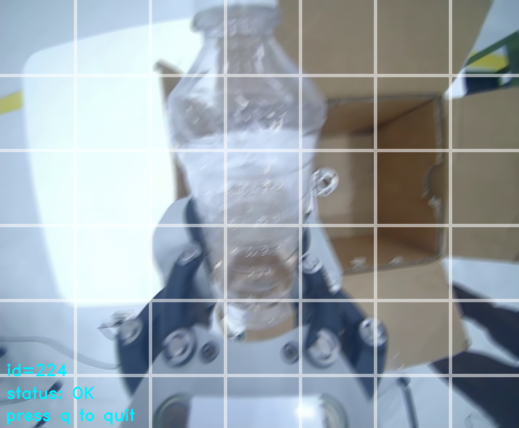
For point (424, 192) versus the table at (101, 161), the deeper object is the table at (101, 161).
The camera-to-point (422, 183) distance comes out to 0.283 m.
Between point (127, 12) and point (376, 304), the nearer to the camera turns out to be point (376, 304).
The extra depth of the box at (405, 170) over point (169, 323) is 0.251 m.
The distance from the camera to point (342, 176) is 0.407 m.
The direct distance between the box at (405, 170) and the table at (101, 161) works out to 0.591 m.
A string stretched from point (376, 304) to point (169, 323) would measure 0.273 m.
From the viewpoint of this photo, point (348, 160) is 0.403 m away.
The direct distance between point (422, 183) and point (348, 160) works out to 0.149 m.
